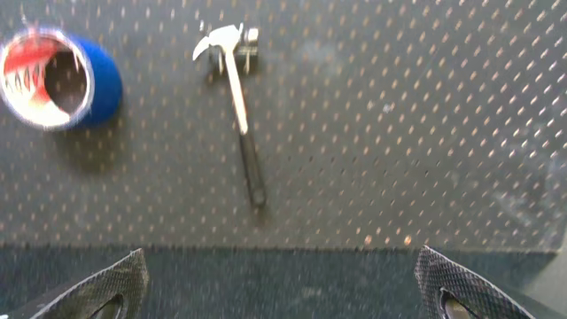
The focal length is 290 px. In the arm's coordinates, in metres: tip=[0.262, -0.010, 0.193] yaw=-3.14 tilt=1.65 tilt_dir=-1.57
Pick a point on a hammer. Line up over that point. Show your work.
Hammer: pixel (236, 100)
Spot straight below the gripper: below the image
Error right in the image ≈ -0.054 m
Error up in the image ≈ 0.233 m
Image right, in the arm's axes = (cos(yaw), sin(yaw)) = (cos(-3.14), sin(-3.14)) = (-1.000, -0.002)
Image up, in the arm's axes = (-sin(yaw), cos(yaw)) = (0.002, -1.000)
Move = error right × image right + error up × image up = -0.054 × (-1.000, -0.002) + 0.233 × (0.002, -1.000) = (0.054, -0.233) m
New position = tip + move = (0.262, -0.010) + (0.054, -0.233) = (0.316, -0.243) m
Distance to move = √(0.054² + (-0.233)²) = 0.239 m
Lined up before the move (within 0.02 m)? 0.239 ≥ 0.02, so no
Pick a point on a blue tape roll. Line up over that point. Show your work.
Blue tape roll: pixel (60, 79)
Spot straight below the gripper: below the image
Error right in the image ≈ -0.248 m
Error up in the image ≈ 0.242 m
Image right, in the arm's axes = (cos(yaw), sin(yaw)) = (cos(-3.14), sin(-3.14)) = (-1.000, -0.002)
Image up, in the arm's axes = (-sin(yaw), cos(yaw)) = (0.002, -1.000)
Move = error right × image right + error up × image up = -0.248 × (-1.000, -0.002) + 0.242 × (0.002, -1.000) = (0.248, -0.242) m
New position = tip + move = (0.262, -0.010) + (0.248, -0.242) = (0.510, -0.252) m
Distance to move = √(0.248² + (-0.242)²) = 0.347 m
Lined up before the move (within 0.02 m)? 0.347 ≥ 0.02, so no
